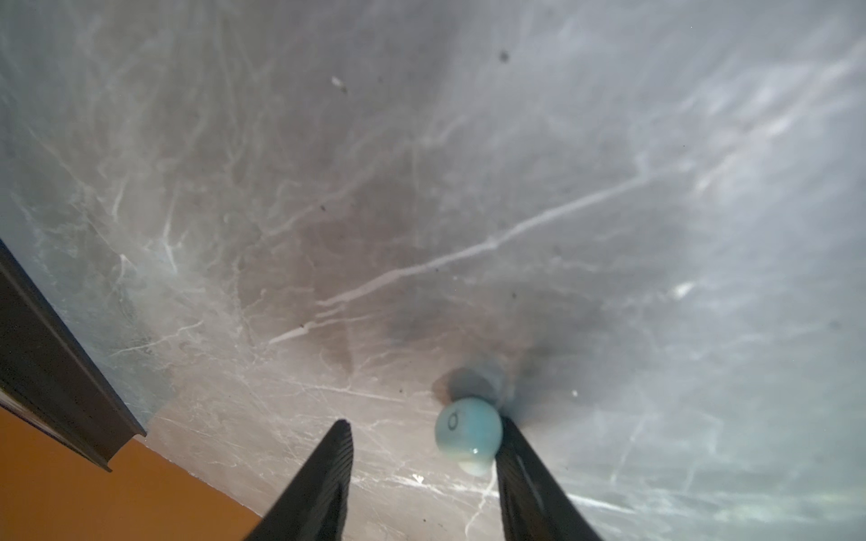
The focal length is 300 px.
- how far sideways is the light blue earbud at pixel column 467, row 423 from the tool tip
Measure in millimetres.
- Roughly 13 millimetres right.
